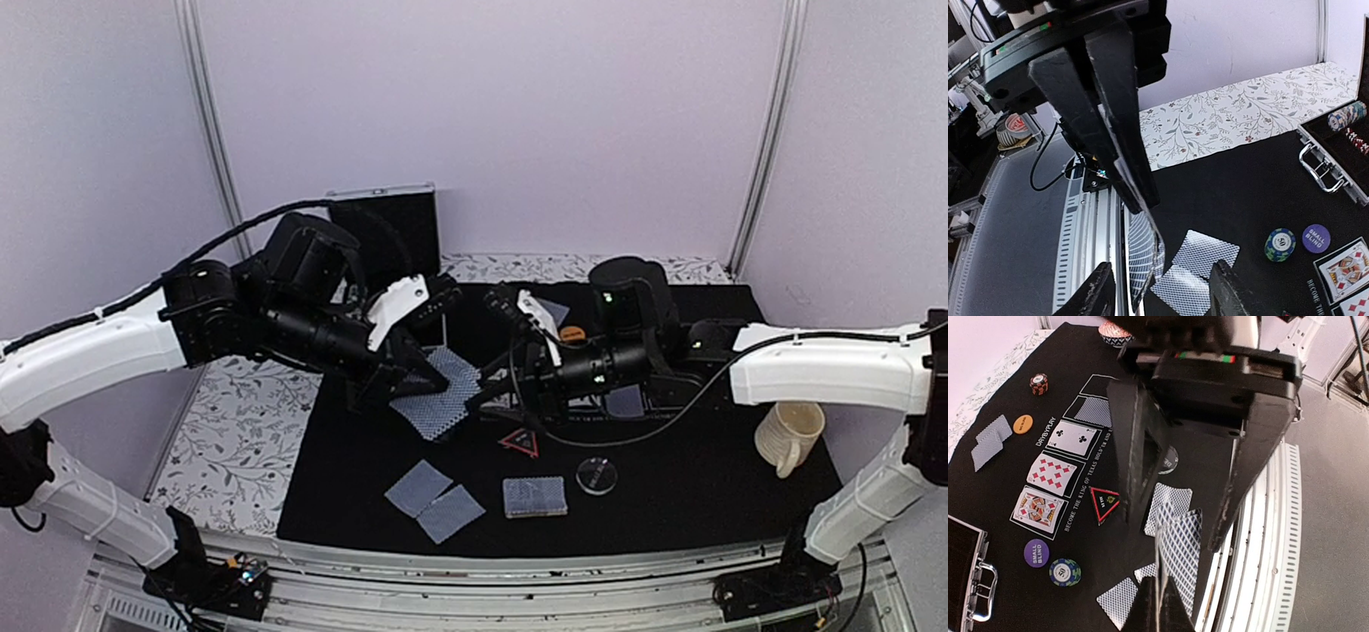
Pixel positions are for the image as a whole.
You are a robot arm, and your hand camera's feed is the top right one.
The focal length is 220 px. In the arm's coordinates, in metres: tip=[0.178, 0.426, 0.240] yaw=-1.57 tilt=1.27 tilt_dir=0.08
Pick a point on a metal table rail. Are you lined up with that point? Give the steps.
Metal table rail: pixel (1089, 224)
Where the gripper would land if it went straight down: (1208, 314)
Offset right in the picture ≈ -0.205 m
Offset up in the picture ≈ 0.177 m
Picture right, in the arm's axes = (cos(yaw), sin(yaw)) = (cos(-1.57), sin(-1.57)) = (0.001, -1.000)
Picture up, in the arm's axes = (-sin(yaw), cos(yaw)) = (1.000, 0.001)
Move = offset right × picture right + offset up × picture up = -0.205 × (0.001, -1.000) + 0.177 × (1.000, 0.001) = (0.177, 0.205) m
Target = tip + move = (0.178, 0.426) + (0.177, 0.205) = (0.355, 0.631) m
Length of the move = √(0.177² + 0.205²) = 0.271 m
Lined up (within 0.02 m)? 0.271 ≥ 0.02, so no
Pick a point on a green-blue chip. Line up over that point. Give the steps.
Green-blue chip: pixel (1279, 244)
Where the gripper would land if it went straight down: (1208, 314)
Offset right in the picture ≈ 0.109 m
Offset up in the picture ≈ 0.070 m
Picture right, in the arm's axes = (cos(yaw), sin(yaw)) = (cos(-1.57), sin(-1.57)) = (0.001, -1.000)
Picture up, in the arm's axes = (-sin(yaw), cos(yaw)) = (1.000, 0.001)
Move = offset right × picture right + offset up × picture up = 0.109 × (0.001, -1.000) + 0.070 × (1.000, 0.001) = (0.070, -0.109) m
Target = tip + move = (0.178, 0.426) + (0.070, -0.109) = (0.248, 0.317) m
Length of the move = √(0.070² + (-0.109)²) = 0.130 m
Lined up already (within 0.02 m)? 0.130 ≥ 0.02, so no
